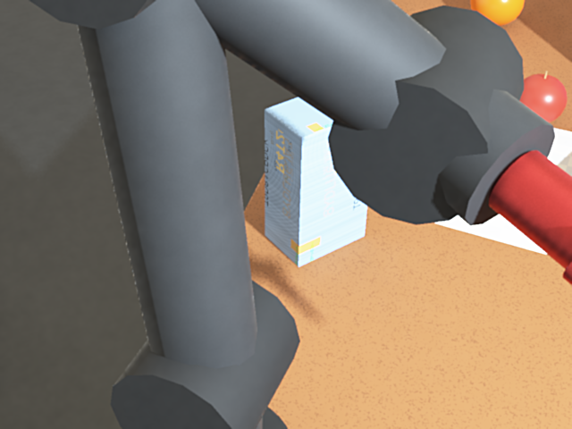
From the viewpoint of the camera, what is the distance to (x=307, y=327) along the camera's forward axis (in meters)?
0.852

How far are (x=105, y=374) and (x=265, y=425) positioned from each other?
3.632 ft

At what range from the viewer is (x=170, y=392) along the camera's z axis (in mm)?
567

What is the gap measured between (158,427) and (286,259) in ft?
1.181

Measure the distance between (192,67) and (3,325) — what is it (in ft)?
5.092

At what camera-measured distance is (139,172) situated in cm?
48.0

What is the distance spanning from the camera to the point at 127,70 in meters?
0.439

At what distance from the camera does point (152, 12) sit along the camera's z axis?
42.0 centimetres

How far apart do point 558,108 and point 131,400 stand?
753mm

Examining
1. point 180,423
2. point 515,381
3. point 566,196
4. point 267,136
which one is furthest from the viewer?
point 267,136

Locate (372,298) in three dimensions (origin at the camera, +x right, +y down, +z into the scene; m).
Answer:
(0.090, 0.087, 0.886)

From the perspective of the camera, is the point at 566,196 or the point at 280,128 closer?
the point at 566,196

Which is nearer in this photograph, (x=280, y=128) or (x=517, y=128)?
(x=517, y=128)

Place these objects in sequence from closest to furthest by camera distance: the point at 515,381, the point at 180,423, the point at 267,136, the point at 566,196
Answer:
the point at 566,196, the point at 180,423, the point at 515,381, the point at 267,136

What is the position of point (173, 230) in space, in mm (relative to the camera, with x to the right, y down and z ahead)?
(-66, 9, 501)

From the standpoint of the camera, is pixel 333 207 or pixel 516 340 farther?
pixel 333 207

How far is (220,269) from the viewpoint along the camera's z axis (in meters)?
0.530

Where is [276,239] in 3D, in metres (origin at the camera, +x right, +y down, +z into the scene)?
(-0.010, 0.028, 0.942)

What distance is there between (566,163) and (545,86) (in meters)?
0.108

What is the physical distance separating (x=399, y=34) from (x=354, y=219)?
467 mm

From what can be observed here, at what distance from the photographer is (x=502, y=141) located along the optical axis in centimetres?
48.9

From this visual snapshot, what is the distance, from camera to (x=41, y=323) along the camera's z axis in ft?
6.102

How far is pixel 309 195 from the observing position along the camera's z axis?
868 millimetres
